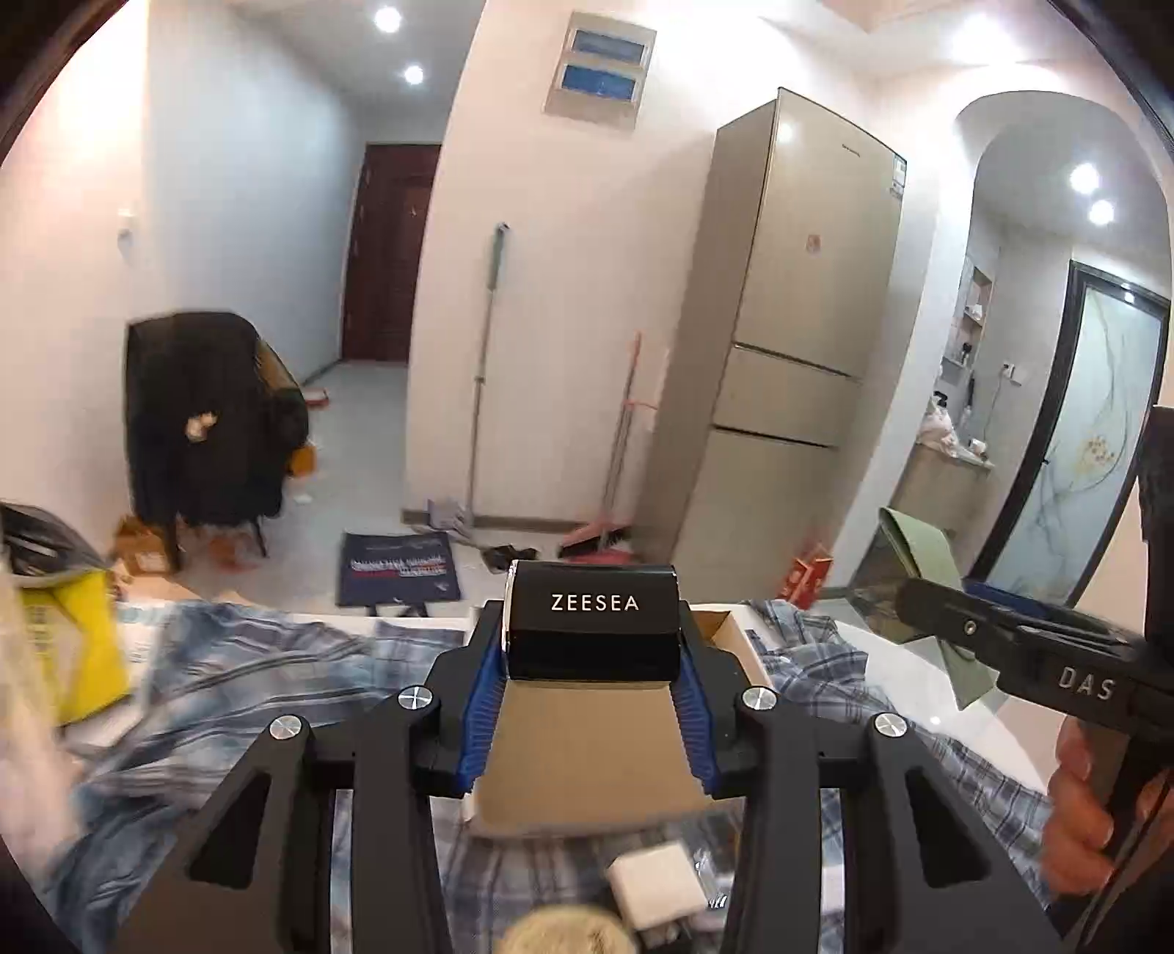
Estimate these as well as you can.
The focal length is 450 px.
**is the small black ZEESEA box at (577, 624) over 50 mm wide**
No

**What would a ruler say the small black ZEESEA box at (577, 624) is, lengthwise, in millimeters?**
Looks like 40 mm.

**how far the small black ZEESEA box at (577, 624) from the cardboard box at (593, 759)
Answer in millimeters.**
Looks like 256 mm.

